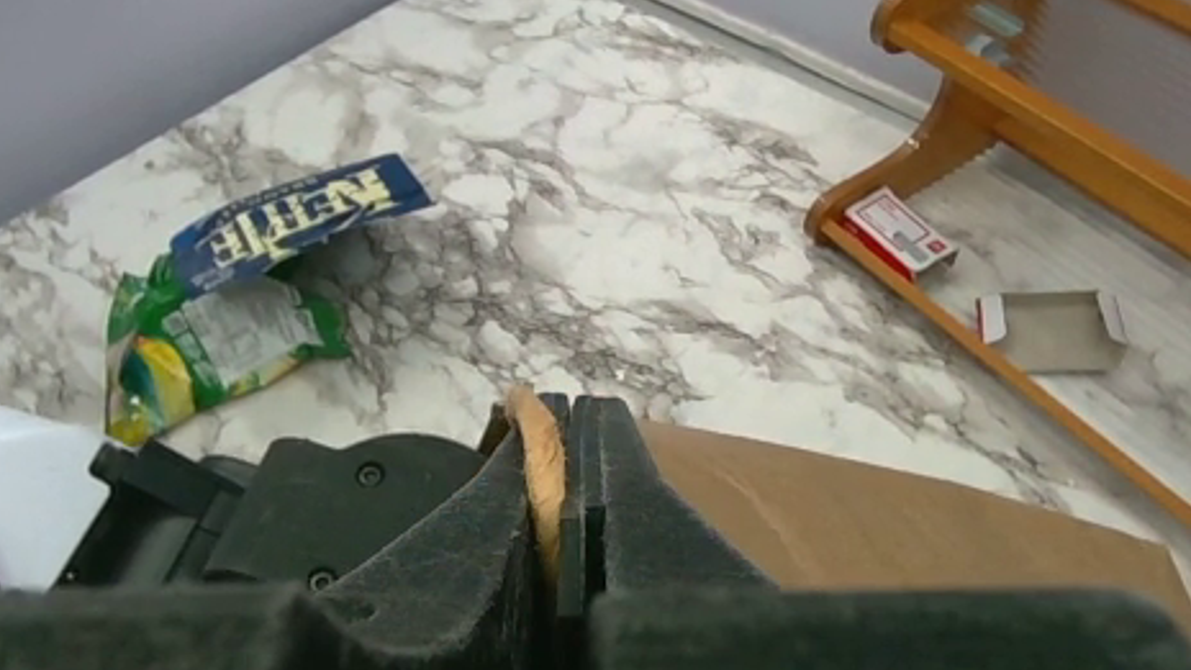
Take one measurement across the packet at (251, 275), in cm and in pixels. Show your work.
Physical size ≈ 10.8 cm
Endpoints: (223, 208), (290, 367)
Size in the image = √((290 − 223)² + (367 − 208)²) = 173 px
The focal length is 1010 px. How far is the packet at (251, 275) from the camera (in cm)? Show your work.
Distance from the camera = focal length × physical size ÷ size in the image = 1010 × 10.8 ÷ 173 = 63.1 cm
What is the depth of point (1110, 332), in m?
0.588
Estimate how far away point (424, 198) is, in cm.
60.1
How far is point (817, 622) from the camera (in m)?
0.034
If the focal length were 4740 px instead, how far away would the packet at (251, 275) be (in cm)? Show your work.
Distance from the camera = focal length × physical size ÷ size in the image = 4740 × 10.8 ÷ 173 = 295.9 cm
